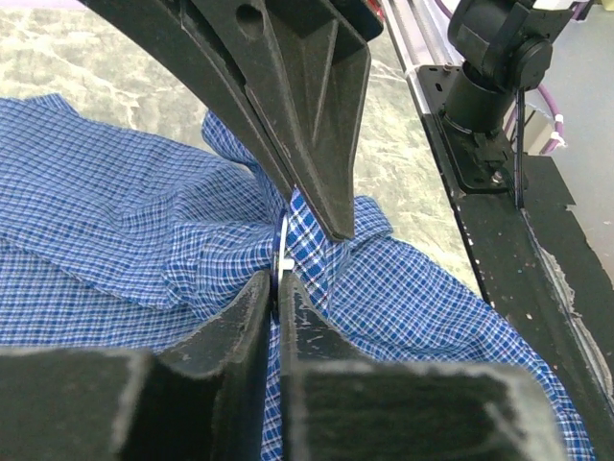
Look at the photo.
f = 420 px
### Which of these two is further from the camera: the spot at x=114, y=309, the spot at x=564, y=424?
I'd go with the spot at x=114, y=309.

### What is the depth separation between the spot at x=510, y=342 and the spot at x=519, y=164, the farther of the two?
Depth difference is 0.112 meters.

### The spot at x=96, y=245 — depth?
0.331 meters or so.

### For this photo, is the spot at x=350, y=85 or the spot at x=64, y=119 closer to the camera?
the spot at x=350, y=85

### If I drew a straight line from the spot at x=510, y=342 to the spot at x=350, y=85, how long would it be?
The distance is about 0.216 meters.

